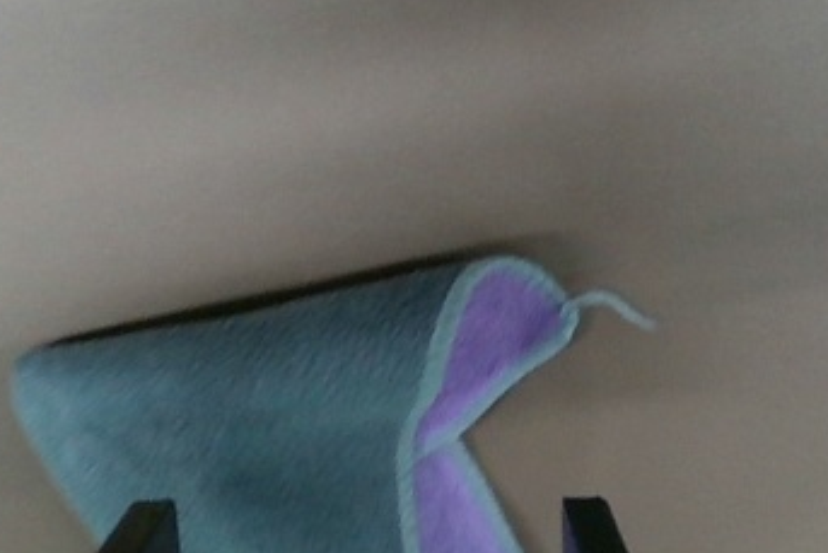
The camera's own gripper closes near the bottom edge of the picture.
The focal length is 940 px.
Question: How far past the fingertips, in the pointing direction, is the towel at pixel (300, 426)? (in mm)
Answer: In the gripper's forward direction, the gap from the tips to the towel measures 90 millimeters.

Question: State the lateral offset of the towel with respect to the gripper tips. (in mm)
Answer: I need to move sideways to line up with the towel, and the move is 25 millimeters left.

